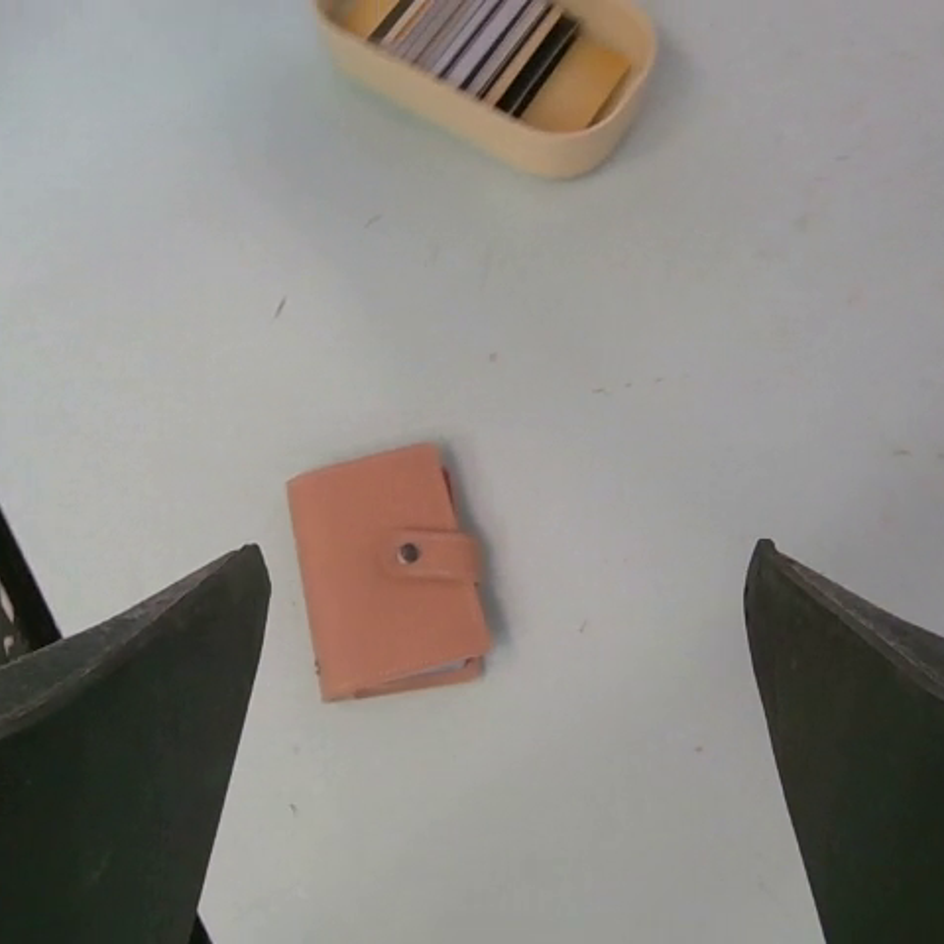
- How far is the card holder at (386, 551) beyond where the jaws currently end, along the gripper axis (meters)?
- Looks like 0.135m.
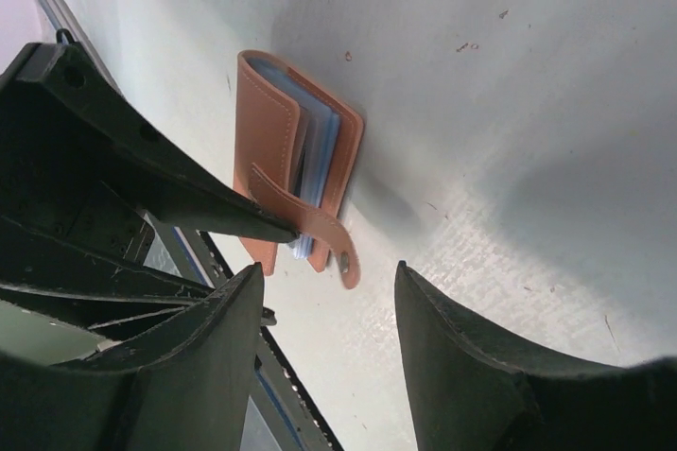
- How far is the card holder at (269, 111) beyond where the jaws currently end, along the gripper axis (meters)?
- Looks like 0.074m.
